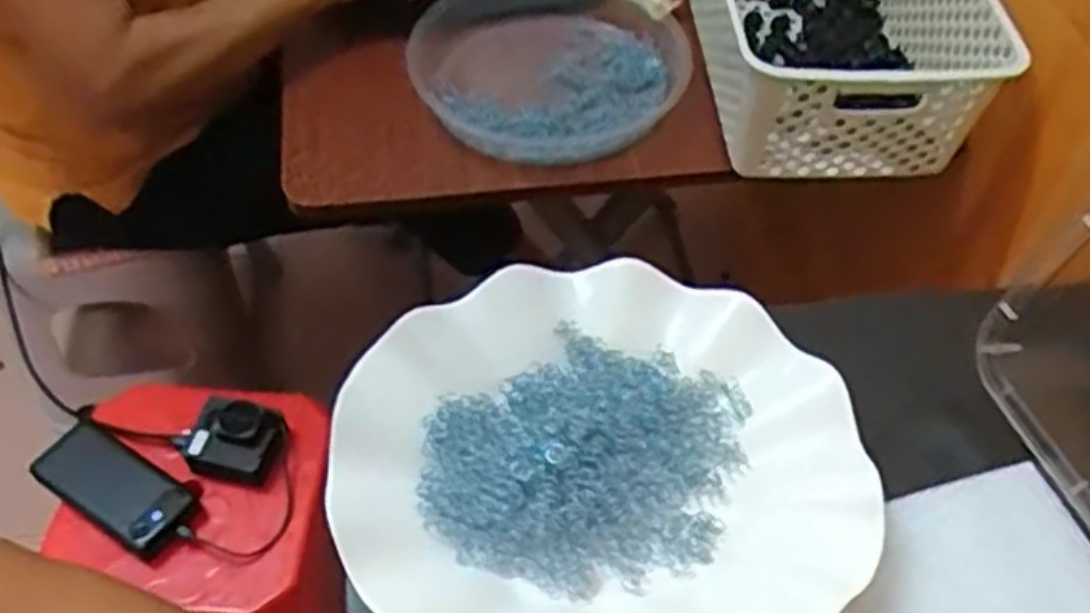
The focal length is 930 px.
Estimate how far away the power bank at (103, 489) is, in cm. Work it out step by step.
Edge pixels: (52, 443), (175, 533)
Actual span ≈ 14.0 cm
Span in the image = √((175 - 52)² + (533 - 443)²) = 152 px
Depth = focal length · actual span / span in the image = 930 · 14.0 / 152 = 85.7 cm
